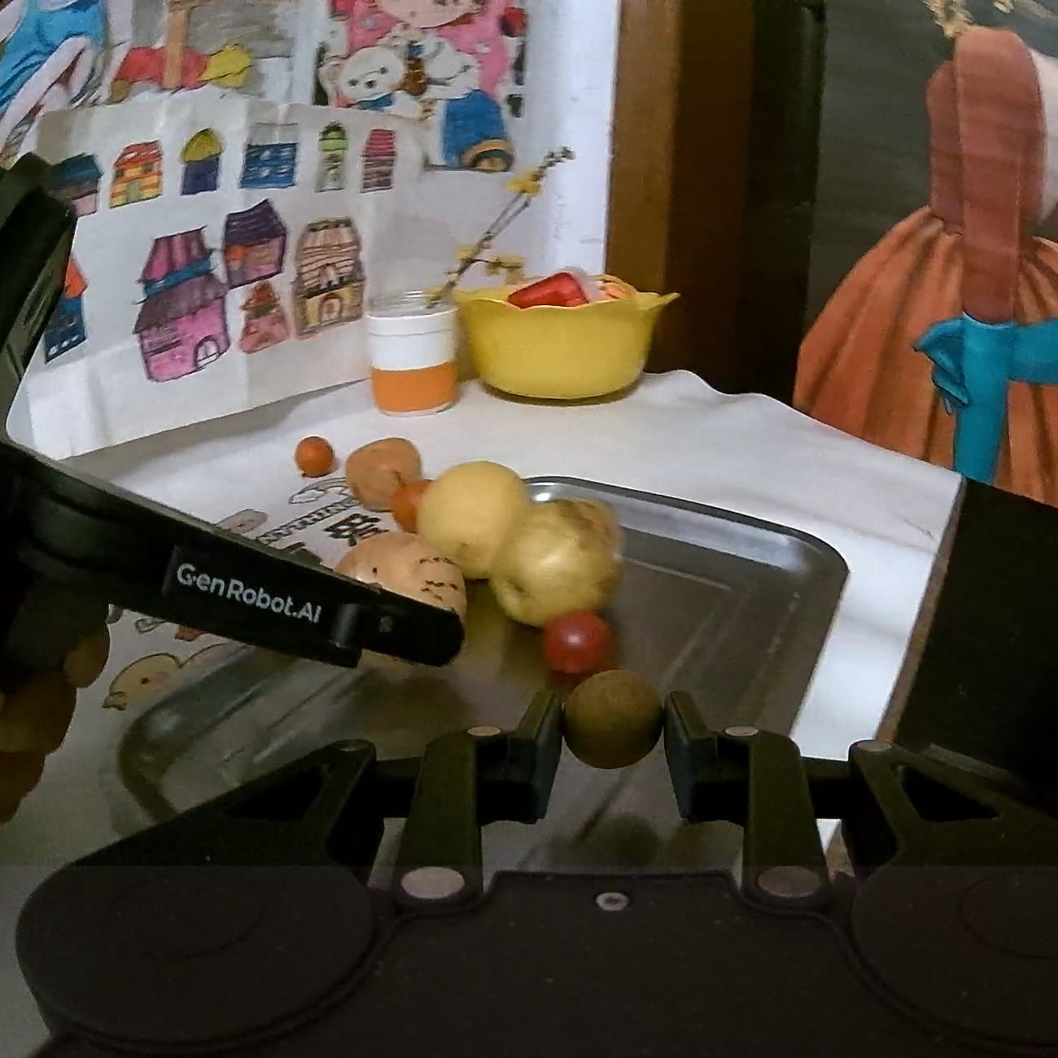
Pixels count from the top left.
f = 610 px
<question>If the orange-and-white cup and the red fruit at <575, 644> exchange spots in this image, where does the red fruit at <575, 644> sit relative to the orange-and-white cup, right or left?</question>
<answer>left</answer>
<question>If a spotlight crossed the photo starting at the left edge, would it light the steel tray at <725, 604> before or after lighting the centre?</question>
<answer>after</answer>
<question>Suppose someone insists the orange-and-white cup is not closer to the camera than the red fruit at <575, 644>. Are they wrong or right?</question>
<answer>right</answer>
